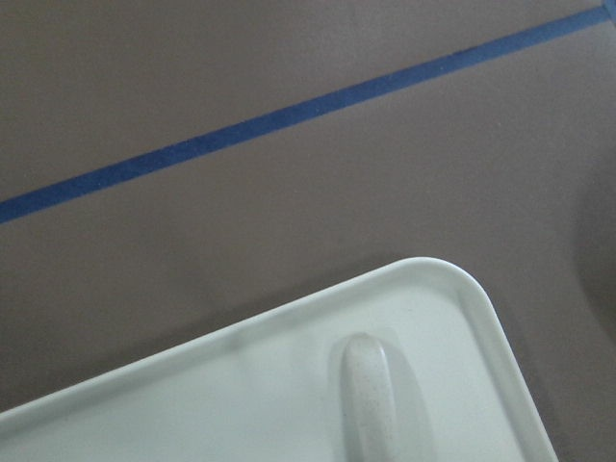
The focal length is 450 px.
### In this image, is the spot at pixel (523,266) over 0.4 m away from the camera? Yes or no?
no

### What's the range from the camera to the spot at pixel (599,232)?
about 0.228 m

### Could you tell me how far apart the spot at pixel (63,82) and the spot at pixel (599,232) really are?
about 0.275 m

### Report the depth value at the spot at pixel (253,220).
about 0.211 m

